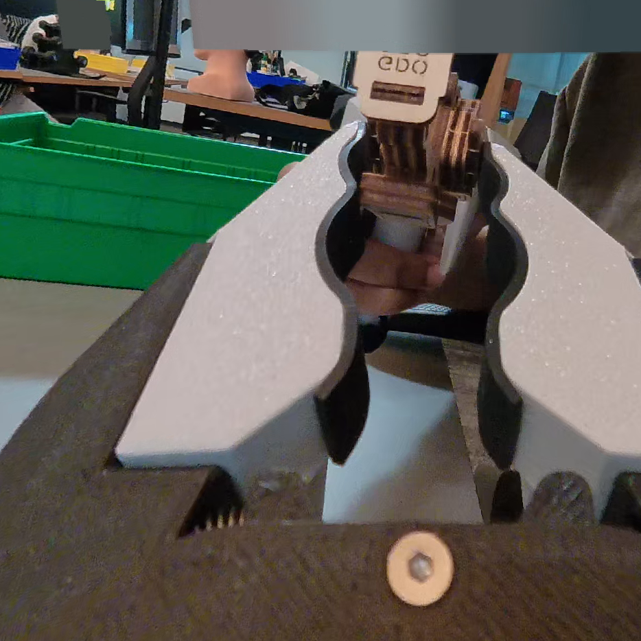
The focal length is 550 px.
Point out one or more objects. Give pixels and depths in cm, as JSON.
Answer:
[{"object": "small layered wooden model", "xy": [455, 139], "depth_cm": 13.1}, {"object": "green bin", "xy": [84, 211], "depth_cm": 43.9}]

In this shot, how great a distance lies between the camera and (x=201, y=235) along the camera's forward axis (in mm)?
452

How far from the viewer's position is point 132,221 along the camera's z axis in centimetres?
44.4

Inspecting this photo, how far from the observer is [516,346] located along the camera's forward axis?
7.6 centimetres

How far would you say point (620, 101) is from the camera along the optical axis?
0.786ft

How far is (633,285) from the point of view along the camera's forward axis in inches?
3.16

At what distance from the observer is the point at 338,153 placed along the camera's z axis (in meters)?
0.12

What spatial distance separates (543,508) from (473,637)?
16mm

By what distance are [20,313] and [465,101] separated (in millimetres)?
367

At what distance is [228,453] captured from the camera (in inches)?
2.83

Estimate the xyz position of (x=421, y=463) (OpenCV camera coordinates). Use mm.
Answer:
(55, 72, 310)

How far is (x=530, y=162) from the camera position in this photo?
2191 millimetres

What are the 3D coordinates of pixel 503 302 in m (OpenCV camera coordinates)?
(0.029, -0.003, 0.085)

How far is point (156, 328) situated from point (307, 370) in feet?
0.08
